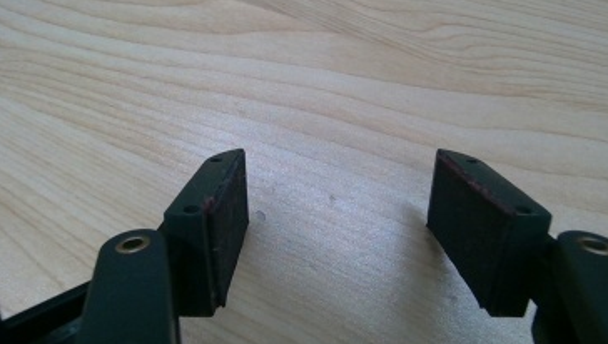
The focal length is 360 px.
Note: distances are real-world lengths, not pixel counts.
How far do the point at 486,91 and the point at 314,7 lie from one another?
0.083 metres

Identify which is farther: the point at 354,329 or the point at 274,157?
the point at 274,157

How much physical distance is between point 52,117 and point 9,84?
28 mm

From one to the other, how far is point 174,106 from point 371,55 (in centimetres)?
8.1

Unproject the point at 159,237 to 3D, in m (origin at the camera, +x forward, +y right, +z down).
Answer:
(0.067, -0.026, 0.012)

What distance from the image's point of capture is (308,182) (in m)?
0.122

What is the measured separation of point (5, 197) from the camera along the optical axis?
120mm

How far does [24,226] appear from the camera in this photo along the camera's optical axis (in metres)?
0.115

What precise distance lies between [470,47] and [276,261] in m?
0.119

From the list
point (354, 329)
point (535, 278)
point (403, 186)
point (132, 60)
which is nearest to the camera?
point (535, 278)

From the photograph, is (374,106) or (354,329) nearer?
(354,329)

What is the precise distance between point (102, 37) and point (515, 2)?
18.7 centimetres

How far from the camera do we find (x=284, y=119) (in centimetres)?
13.4

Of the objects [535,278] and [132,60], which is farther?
[132,60]

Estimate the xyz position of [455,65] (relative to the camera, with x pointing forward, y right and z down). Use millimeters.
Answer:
(146, 62, -43)

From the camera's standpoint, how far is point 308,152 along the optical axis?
127 millimetres

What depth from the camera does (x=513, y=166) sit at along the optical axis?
124 mm

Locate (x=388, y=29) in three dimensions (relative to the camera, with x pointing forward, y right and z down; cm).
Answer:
(15.6, 3.7, -6.3)

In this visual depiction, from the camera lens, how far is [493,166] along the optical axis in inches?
4.87

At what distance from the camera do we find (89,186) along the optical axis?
0.122 metres

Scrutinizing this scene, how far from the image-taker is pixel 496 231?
7.1cm

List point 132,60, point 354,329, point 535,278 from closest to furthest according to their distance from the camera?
1. point 535,278
2. point 354,329
3. point 132,60

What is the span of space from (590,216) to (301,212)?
0.093 metres
